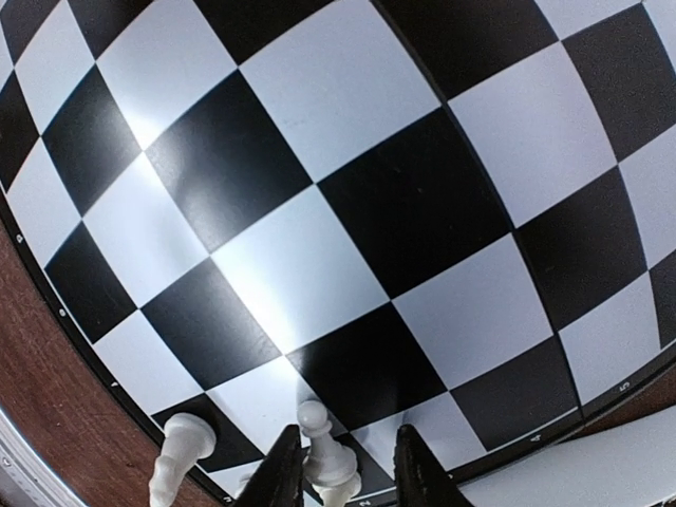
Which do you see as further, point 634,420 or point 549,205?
point 634,420

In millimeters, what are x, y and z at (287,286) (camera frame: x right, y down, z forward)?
(-13, 8, 83)

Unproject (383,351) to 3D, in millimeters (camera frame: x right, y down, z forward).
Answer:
(10, 25, 86)

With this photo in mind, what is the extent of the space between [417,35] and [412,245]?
45 mm

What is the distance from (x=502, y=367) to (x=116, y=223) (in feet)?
0.360

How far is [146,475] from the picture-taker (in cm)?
14.6

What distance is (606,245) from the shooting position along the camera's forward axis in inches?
2.83

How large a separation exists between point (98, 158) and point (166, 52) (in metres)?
0.034

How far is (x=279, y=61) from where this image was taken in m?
0.068

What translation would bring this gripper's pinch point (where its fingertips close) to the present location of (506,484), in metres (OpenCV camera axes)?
(0.055, 0.027, 0.006)

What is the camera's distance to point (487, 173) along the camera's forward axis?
0.071 meters

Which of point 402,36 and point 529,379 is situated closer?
point 402,36

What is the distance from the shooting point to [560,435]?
9.0 centimetres

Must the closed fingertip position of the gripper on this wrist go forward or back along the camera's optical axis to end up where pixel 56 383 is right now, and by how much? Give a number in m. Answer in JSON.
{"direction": "forward", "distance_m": 0.042}

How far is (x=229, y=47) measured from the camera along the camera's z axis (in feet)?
0.224

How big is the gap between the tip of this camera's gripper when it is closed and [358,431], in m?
0.005

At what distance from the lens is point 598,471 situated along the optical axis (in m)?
0.089

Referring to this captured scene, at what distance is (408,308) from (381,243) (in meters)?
0.017

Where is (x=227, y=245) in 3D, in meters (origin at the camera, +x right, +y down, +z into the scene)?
(-0.027, -0.001, 0.082)

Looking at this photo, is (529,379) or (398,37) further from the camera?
(529,379)

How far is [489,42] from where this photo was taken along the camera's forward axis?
0.063 metres

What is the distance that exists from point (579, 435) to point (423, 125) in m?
0.132

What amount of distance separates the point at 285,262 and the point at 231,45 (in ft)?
0.168

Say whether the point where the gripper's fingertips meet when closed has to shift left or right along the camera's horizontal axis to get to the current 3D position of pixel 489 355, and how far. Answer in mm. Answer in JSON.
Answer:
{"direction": "right", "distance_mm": 36}

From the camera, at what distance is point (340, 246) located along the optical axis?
79mm
